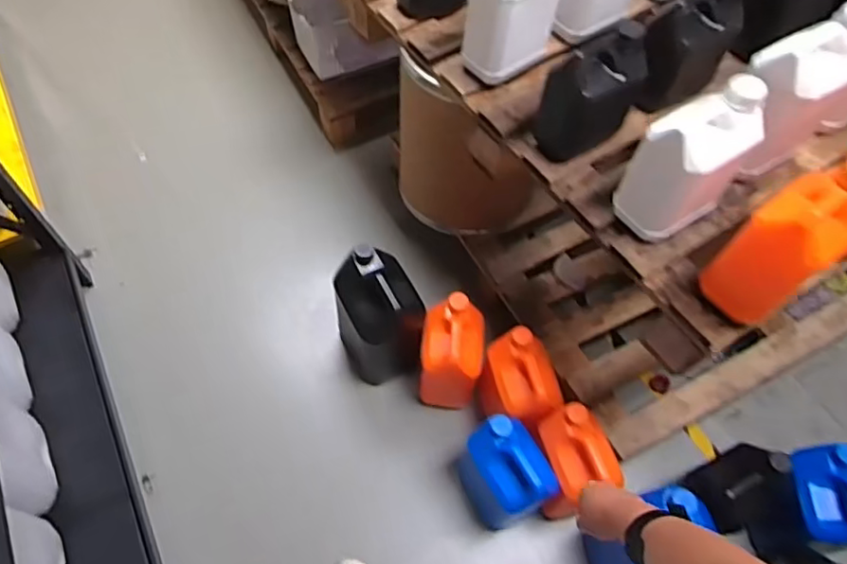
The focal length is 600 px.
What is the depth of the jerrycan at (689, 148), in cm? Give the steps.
Edges: (751, 74), (635, 235)
Physical span ≈ 29.9 cm
Apparent span = √((751 − 635)² + (235 − 74)²) = 198 px
Depth = focal length × physical span ÷ apparent span = 600 × 29.9 ÷ 198 = 90.6 cm
